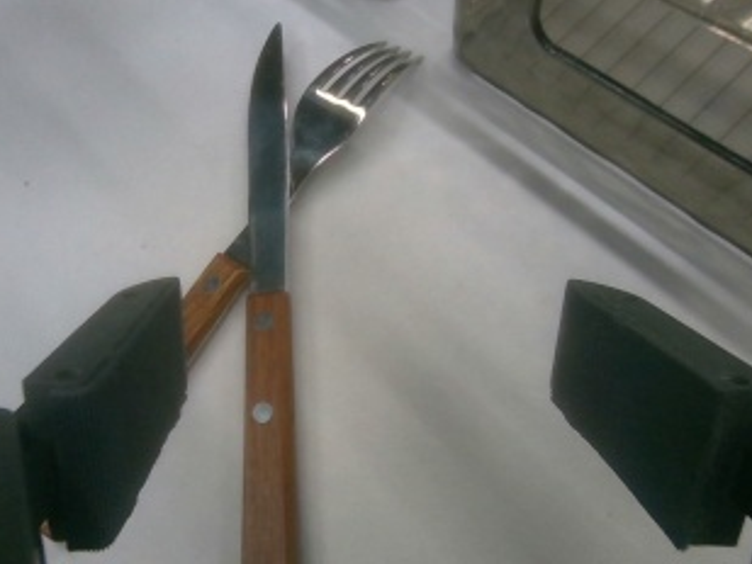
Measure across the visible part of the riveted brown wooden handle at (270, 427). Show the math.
Physical span: about 1.3 cm
Edges: (247, 427), (293, 427)
Span in pixels = 293 - 247 = 46 px
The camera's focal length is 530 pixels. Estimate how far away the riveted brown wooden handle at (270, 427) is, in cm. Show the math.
Distance from the camera = focal length * physical span / span in pixels = 530 * 1.3 / 46 = 15.0 cm
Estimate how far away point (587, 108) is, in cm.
15.7
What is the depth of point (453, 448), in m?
0.15
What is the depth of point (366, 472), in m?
0.15
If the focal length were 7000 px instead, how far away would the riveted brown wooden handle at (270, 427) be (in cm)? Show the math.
Distance from the camera = focal length * physical span / span in pixels = 7000 * 1.3 / 46 = 197.8 cm
